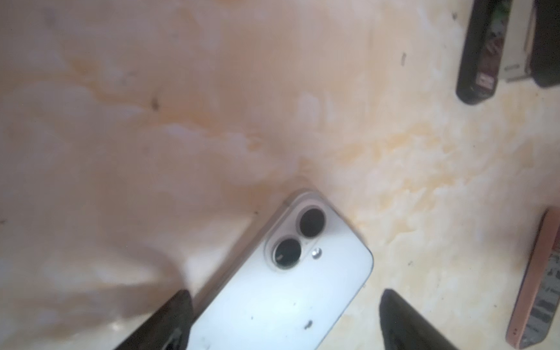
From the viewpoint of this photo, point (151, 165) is 8.8 cm away.
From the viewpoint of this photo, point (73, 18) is 7.5 cm away.
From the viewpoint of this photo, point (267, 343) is 11.3 cm away.
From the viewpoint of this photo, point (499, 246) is 19.2 cm away.
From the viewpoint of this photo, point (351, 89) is 11.5 cm away.
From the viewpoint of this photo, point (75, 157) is 8.0 cm away.
